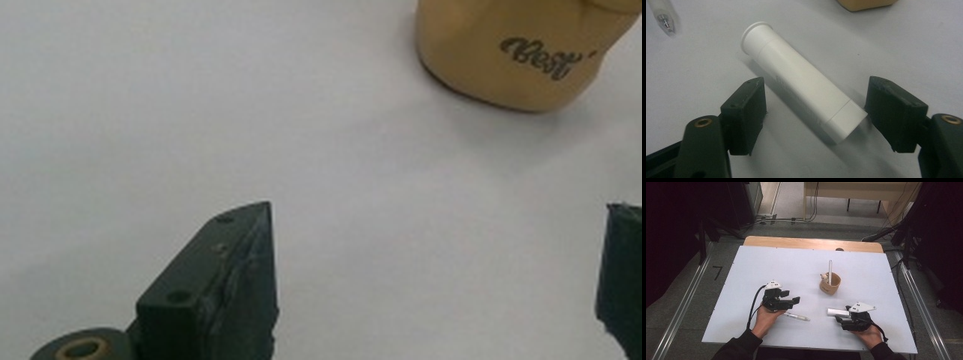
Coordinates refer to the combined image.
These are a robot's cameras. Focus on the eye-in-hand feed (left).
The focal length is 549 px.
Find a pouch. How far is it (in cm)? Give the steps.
Position in the image: (537, 13)
Edge pixels: (417, 22), (632, 22)
Apparent span = 632 − 417 = 215 px
Actual span ≈ 8.5 cm
Depth = focal length × actual span ÷ apparent span = 549 × 8.5 ÷ 215 = 21.7 cm
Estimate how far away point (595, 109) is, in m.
0.273
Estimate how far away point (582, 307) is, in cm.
19.7
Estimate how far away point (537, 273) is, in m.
0.199
